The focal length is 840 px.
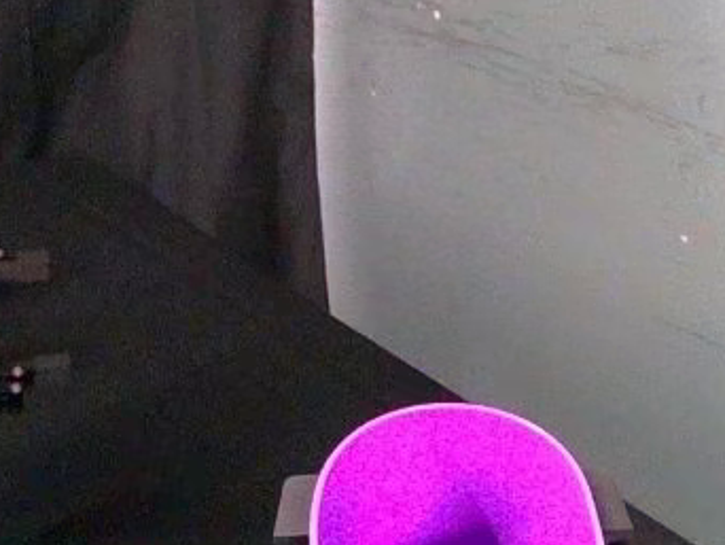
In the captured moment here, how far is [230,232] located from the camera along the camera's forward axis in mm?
1032

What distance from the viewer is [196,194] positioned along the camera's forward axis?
1019 millimetres

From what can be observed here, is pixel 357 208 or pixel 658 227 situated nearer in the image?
pixel 658 227

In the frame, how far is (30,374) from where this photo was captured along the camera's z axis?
441mm

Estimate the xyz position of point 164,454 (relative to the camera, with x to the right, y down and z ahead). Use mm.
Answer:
(-126, 115, 547)

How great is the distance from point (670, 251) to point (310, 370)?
0.363m

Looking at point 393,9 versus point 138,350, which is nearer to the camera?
point 138,350

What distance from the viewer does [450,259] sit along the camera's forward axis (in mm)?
974

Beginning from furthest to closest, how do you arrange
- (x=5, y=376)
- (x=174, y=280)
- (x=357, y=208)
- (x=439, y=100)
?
(x=357, y=208) → (x=439, y=100) → (x=174, y=280) → (x=5, y=376)

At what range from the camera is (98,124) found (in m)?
0.954

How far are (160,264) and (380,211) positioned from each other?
1.207 ft

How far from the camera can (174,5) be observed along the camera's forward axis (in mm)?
914

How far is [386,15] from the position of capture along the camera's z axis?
3.013ft

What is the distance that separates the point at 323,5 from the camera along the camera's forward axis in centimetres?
98.9

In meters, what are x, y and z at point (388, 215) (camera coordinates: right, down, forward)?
(0.033, -0.071, 1.026)

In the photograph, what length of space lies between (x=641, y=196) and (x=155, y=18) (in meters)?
0.555

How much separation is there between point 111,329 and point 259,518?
223mm
